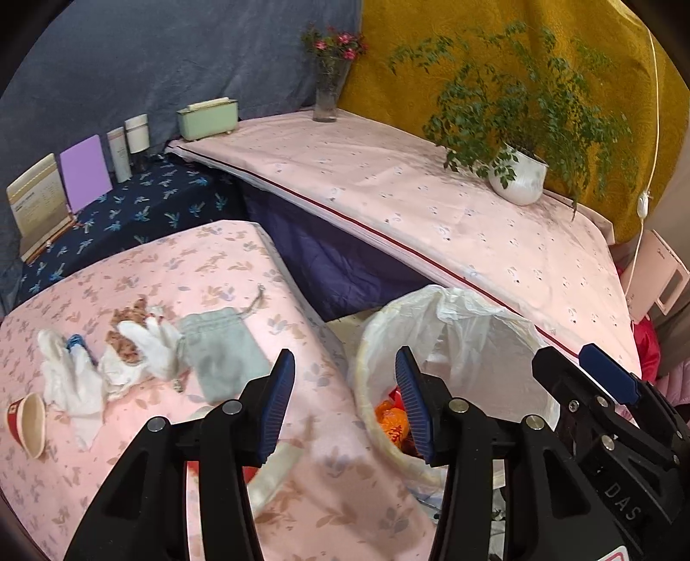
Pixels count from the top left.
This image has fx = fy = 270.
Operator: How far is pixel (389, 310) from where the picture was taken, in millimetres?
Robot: 299 millimetres from the camera.
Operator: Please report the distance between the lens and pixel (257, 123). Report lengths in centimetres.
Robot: It's roughly 78.3 centimetres from the lens.
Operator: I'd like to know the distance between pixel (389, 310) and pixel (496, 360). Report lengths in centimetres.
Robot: My estimate is 19.5 centimetres.
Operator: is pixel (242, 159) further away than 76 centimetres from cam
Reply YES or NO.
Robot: NO.
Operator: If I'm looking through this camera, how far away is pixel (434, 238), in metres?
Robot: Pixel (434, 238) sits about 0.370 metres away.
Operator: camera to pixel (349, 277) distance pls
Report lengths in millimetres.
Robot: The camera is 714 millimetres from pixel (349, 277).
